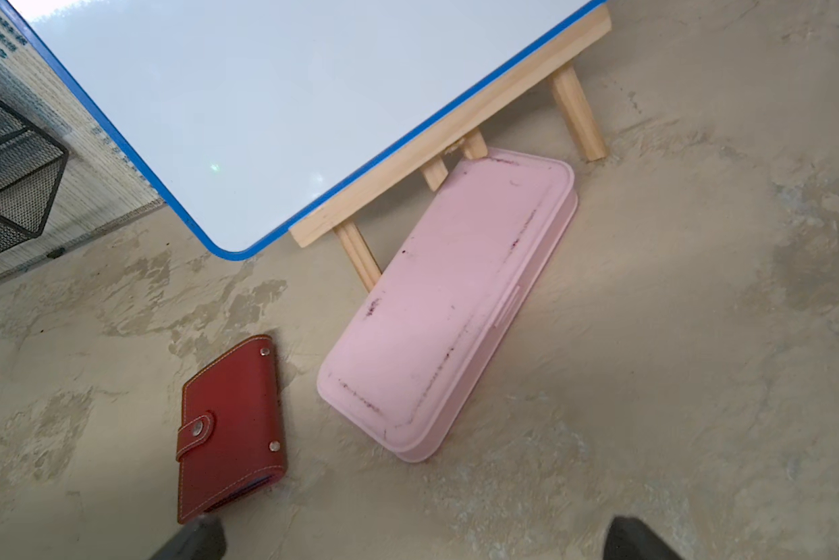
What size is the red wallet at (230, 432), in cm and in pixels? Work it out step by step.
Actual size: about 10.6 cm
Endpoints: (229, 350), (232, 500)
Apparent size = sqrt((232 - 229)^2 + (500 - 350)^2) = 150 px
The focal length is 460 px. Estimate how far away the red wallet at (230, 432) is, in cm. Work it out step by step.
Depth = focal length * actual size / apparent size = 460 * 10.6 / 150 = 32.5 cm
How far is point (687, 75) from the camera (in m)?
0.332
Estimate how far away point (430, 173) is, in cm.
30.2
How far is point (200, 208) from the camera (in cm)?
28.2
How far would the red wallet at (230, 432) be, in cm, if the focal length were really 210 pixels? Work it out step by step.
Depth = focal length * actual size / apparent size = 210 * 10.6 / 150 = 14.8 cm
